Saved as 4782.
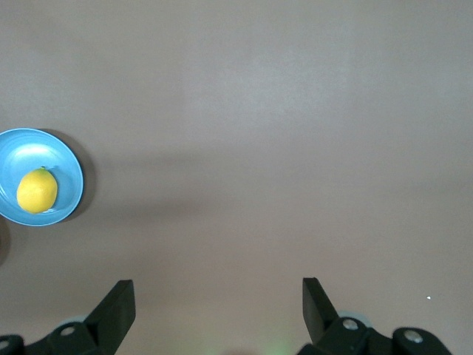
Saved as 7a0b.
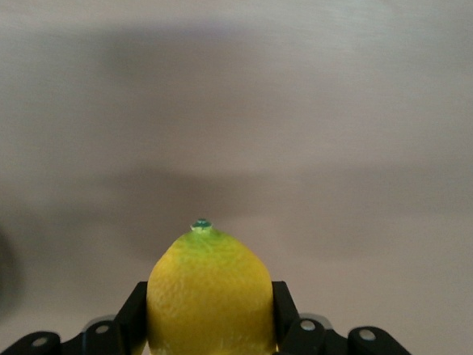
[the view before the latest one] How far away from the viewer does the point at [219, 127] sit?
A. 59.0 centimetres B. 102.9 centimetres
A

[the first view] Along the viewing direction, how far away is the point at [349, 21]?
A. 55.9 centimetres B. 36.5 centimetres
A

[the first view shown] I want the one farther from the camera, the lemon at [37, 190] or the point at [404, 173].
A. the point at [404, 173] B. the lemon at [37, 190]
A

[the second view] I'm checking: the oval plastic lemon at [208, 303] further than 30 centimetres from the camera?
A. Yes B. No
B

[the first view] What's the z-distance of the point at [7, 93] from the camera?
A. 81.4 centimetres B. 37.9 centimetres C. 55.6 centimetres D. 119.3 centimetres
C

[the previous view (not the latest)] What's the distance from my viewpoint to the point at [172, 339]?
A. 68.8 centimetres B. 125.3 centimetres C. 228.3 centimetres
A

